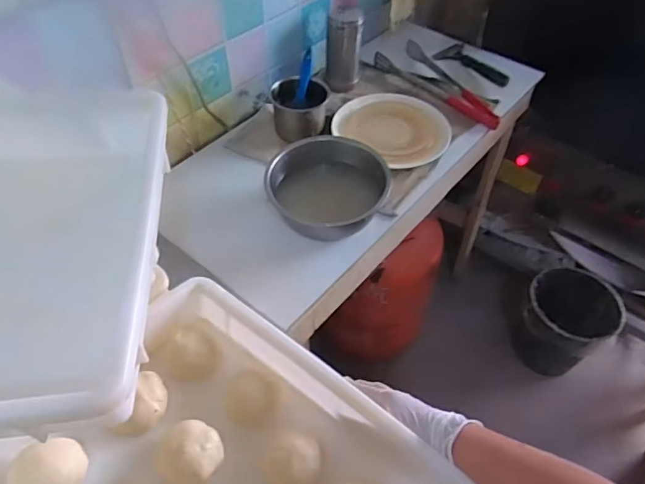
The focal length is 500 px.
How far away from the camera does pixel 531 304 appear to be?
4.866 feet

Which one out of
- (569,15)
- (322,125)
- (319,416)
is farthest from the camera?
(569,15)

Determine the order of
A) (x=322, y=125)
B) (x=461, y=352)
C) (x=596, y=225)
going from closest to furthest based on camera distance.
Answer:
(x=322, y=125) → (x=596, y=225) → (x=461, y=352)

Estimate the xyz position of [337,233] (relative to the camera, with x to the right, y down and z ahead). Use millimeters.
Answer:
(23, -15, 802)

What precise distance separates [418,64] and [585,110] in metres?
0.506

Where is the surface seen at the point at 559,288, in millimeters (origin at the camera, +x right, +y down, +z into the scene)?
(782, 153, 1650)

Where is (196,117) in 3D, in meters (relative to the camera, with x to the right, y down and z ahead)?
(-0.240, -0.236, 0.945)

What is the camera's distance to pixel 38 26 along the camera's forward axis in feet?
2.146

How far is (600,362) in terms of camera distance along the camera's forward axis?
1614mm

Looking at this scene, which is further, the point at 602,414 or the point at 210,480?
the point at 602,414

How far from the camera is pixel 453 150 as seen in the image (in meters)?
0.981

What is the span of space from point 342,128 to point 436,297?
0.868 meters

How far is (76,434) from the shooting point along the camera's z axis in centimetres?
51.1

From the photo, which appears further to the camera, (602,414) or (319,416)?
(602,414)

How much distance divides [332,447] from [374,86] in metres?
0.821

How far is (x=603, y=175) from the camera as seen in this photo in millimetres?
1352

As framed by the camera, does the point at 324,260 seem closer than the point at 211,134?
Yes

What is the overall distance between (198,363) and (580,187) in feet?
4.174

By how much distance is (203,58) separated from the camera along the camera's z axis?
891 millimetres

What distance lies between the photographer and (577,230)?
1532mm

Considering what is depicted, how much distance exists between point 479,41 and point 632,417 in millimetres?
1175

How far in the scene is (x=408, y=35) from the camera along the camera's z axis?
124.5cm

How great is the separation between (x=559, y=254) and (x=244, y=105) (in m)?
1.276
